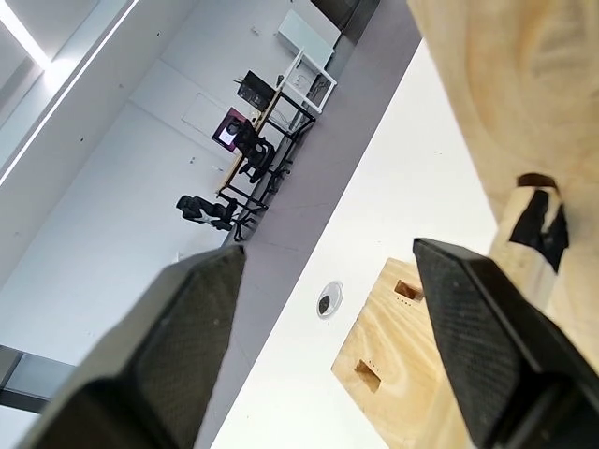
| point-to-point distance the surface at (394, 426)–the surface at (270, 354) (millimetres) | 278 |
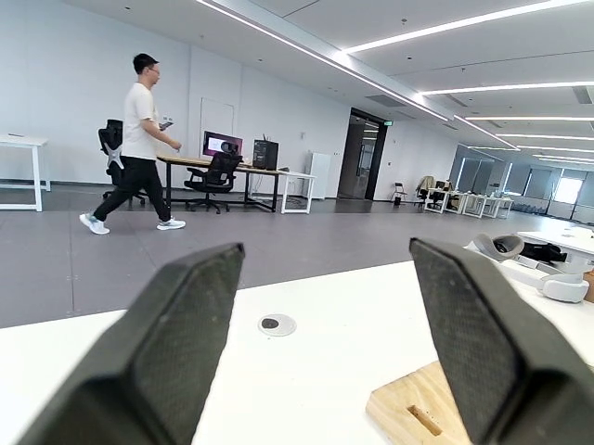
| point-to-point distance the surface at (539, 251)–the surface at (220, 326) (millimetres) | 1298 |
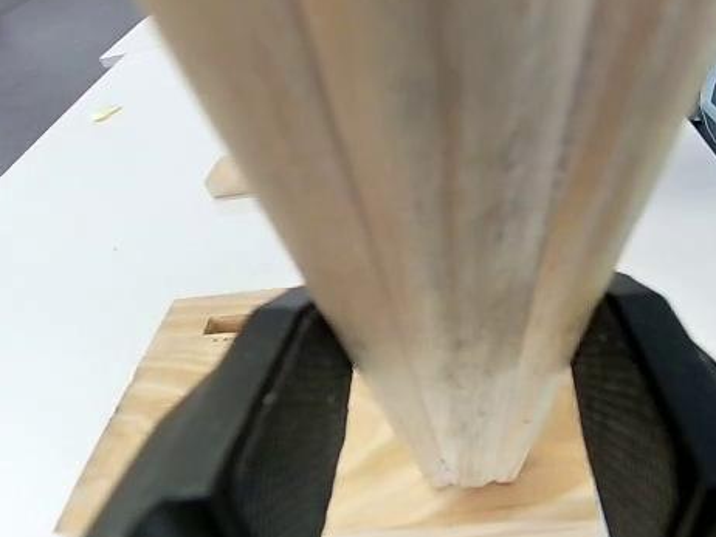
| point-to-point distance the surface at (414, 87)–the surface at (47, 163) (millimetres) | 584 |
